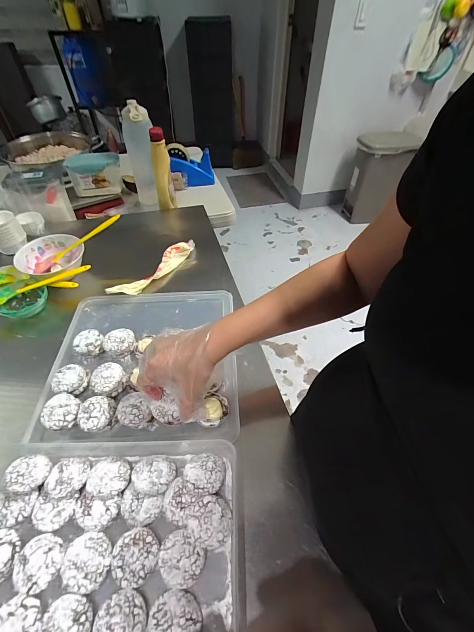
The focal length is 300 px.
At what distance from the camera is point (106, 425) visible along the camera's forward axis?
0.41 metres

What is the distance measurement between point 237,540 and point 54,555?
196mm

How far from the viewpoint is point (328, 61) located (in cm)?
145.9

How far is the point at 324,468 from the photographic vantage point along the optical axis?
37.3cm

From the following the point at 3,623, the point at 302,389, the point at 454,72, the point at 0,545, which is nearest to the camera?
the point at 3,623

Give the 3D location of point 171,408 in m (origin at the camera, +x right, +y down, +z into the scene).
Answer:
(-0.087, 0.123, 0.394)

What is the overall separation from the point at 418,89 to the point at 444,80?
15.8 centimetres

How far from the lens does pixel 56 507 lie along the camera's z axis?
34.4 centimetres

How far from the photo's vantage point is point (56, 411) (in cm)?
40.9

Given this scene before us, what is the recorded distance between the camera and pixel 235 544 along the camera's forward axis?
1.074ft

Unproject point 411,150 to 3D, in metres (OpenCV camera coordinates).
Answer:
(1.067, -1.013, 1.819)

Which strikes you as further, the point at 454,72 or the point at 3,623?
the point at 454,72

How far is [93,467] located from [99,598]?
126 millimetres

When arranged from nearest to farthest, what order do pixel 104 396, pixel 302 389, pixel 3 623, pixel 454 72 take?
pixel 3 623, pixel 104 396, pixel 302 389, pixel 454 72

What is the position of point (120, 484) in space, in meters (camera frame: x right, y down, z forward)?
(-0.139, 0.201, 0.356)

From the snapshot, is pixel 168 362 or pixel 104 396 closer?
pixel 168 362

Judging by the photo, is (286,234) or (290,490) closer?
(290,490)

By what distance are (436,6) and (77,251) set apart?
6.792ft

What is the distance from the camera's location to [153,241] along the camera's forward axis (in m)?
0.94

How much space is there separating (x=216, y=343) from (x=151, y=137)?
668 millimetres

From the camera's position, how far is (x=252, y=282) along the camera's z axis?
1834 mm

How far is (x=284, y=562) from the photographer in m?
0.32

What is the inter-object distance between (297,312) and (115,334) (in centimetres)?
30.9
